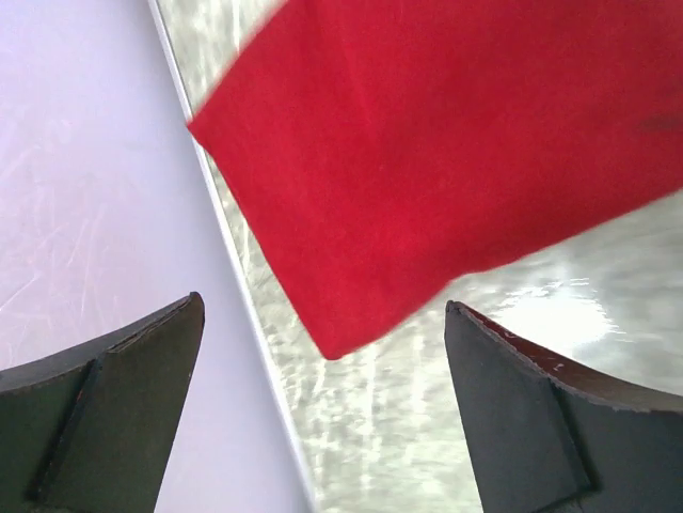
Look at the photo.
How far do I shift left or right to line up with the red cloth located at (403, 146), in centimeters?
Right: 4.0 cm.
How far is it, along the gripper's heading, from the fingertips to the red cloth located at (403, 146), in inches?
4.5 in.
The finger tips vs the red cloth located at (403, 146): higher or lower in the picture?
Lower.
